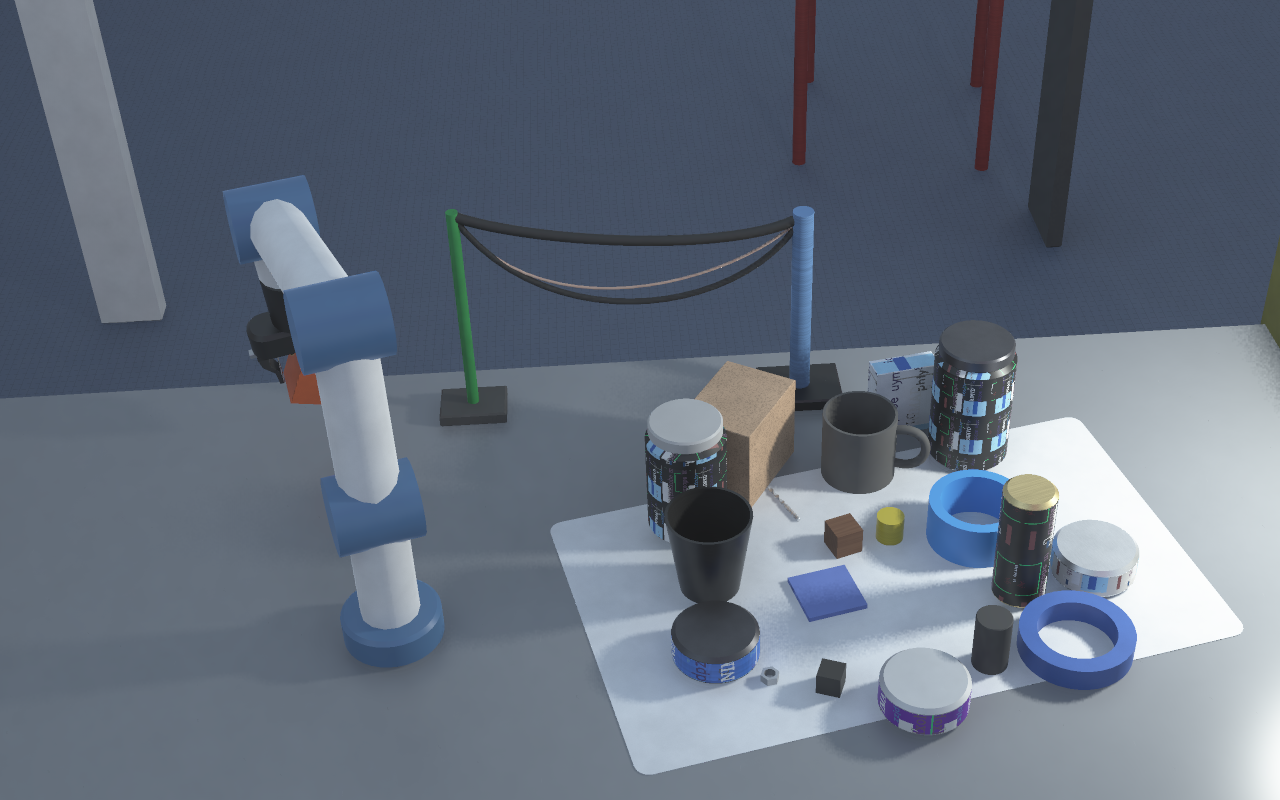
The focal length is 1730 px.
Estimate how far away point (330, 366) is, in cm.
149.5
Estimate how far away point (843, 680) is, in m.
1.628
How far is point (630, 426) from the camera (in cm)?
196.9
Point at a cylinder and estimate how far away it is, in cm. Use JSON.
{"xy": [890, 526], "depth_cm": 177.6}
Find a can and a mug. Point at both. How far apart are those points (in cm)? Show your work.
Can: at (715, 642), depth ≈ 164.0 cm
Mug: at (868, 453), depth ≈ 182.6 cm
Offset across the image ≈ 24.2 cm
Depth offset = 182.6 - 164.0 = 18.6 cm
Total distance = √(offset across the image² + depth offset²) = √(24.2² + 18.6²) = 30.5 cm
